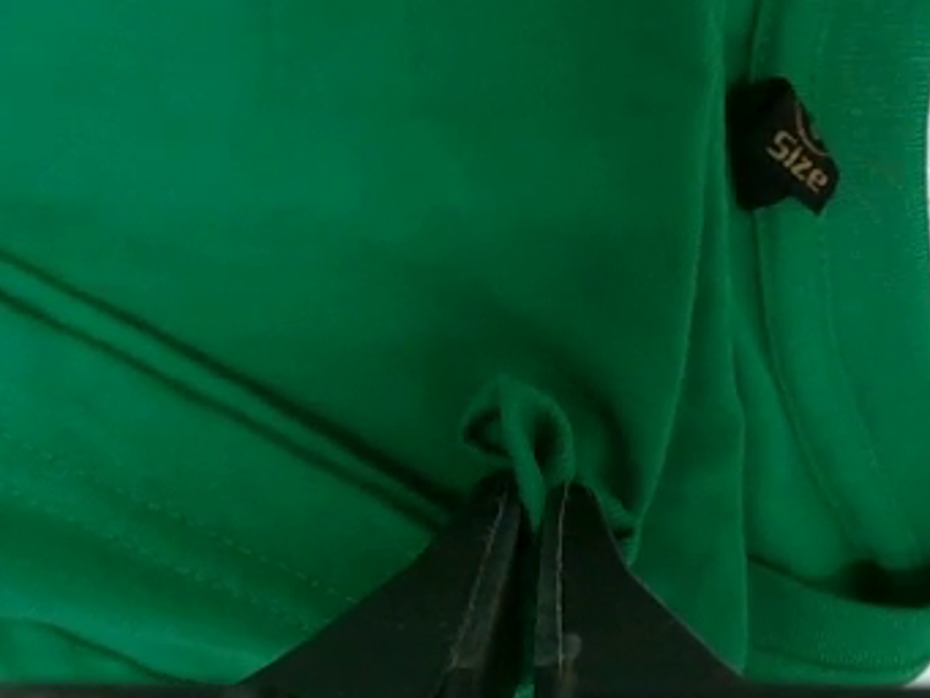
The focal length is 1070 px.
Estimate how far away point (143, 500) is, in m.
0.165
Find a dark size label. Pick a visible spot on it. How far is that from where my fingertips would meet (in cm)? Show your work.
Where the fingertips would meet: at (533, 514), depth ≈ 14.9 cm
Dark size label: at (789, 145), depth ≈ 14.5 cm
Ahead = object depth − fingertip depth = 14.5 − 14.9 = -0.4 cm
Right of the fingertips ≈ 3.5 cm
Down from the fingertips ≈ -5.0 cm
Total distance = √(ahead² + right² + down²) = √((-0.4)² + 3.5² + (-5.0)²) = 6.1 cm
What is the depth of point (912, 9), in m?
0.138
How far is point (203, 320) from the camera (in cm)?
15.4
